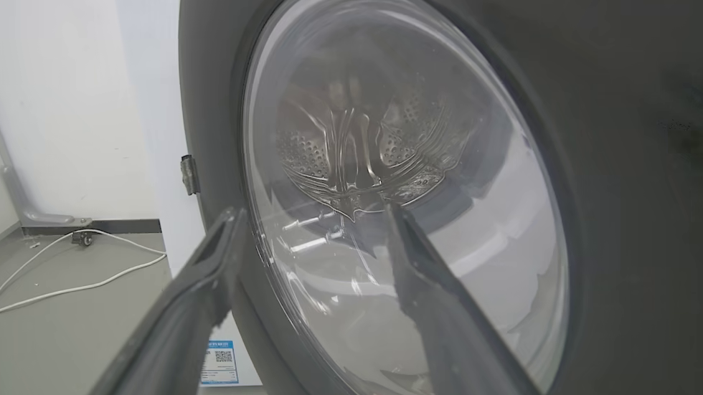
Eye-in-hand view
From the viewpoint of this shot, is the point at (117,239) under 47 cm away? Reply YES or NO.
NO
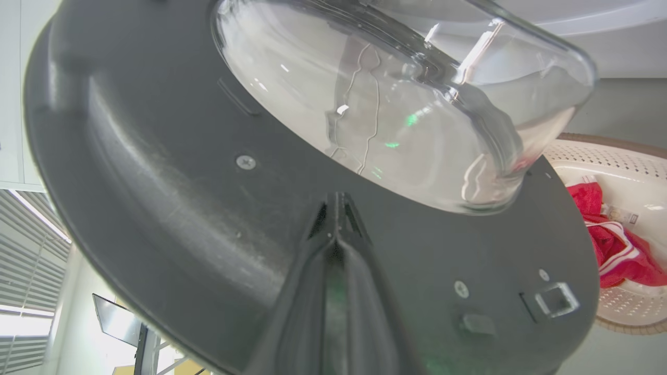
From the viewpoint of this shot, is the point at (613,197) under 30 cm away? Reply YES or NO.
NO
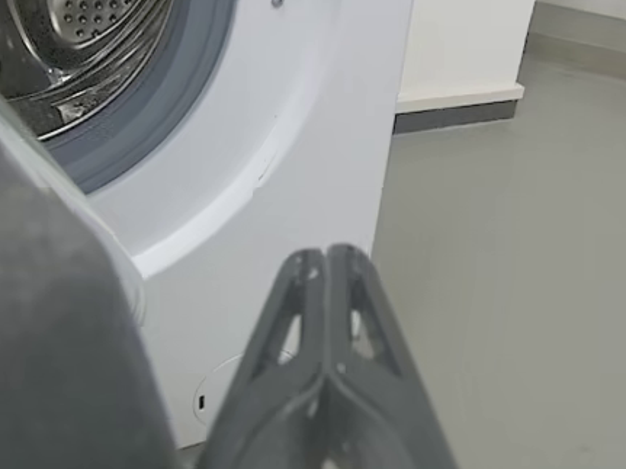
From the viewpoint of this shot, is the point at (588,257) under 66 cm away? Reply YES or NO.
NO
